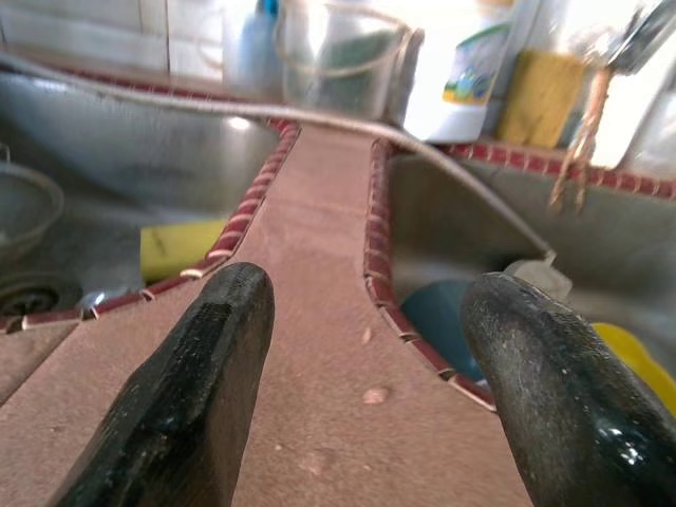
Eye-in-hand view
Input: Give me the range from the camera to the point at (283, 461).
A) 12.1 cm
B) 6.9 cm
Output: A) 12.1 cm
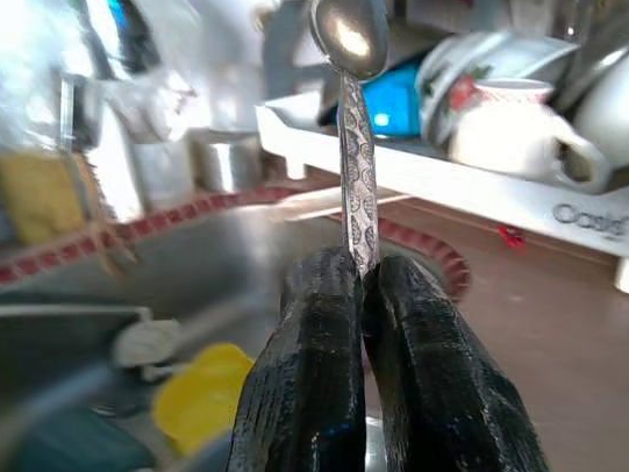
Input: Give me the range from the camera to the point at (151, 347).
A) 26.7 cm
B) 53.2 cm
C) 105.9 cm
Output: B) 53.2 cm
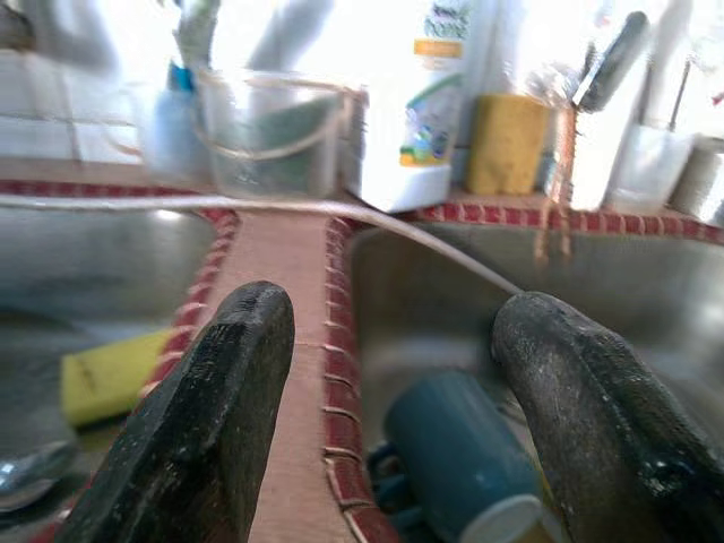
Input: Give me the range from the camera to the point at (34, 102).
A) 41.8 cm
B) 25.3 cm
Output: A) 41.8 cm
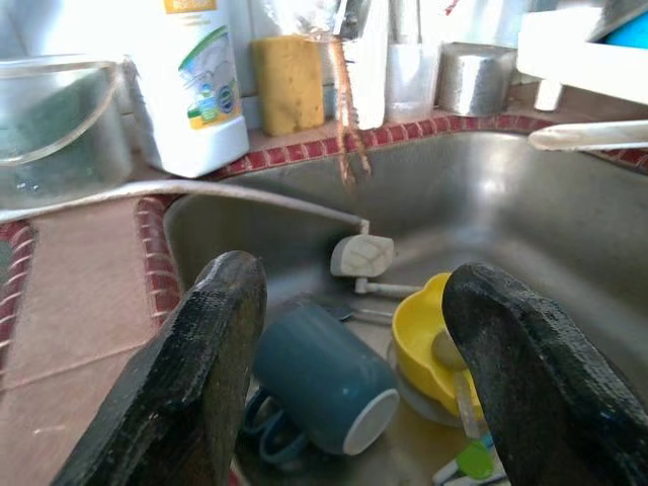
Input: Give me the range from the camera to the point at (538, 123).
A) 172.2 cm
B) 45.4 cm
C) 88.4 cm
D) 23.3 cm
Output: B) 45.4 cm
